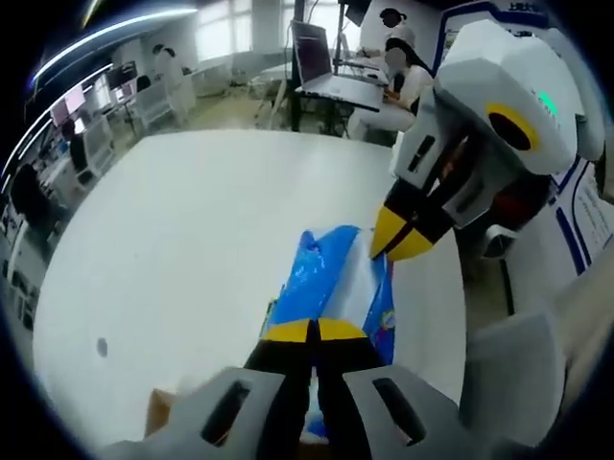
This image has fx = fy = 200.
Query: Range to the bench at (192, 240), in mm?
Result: Approximately 314 mm.
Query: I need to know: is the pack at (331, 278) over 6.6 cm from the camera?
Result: yes
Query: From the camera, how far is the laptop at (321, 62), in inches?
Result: Close to 22.9 in.
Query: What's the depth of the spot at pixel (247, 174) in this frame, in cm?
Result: The depth is 42.3 cm.
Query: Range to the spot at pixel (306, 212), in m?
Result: Close to 0.360 m.
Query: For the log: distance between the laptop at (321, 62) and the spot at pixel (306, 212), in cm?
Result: Around 64.2 cm, point to point.
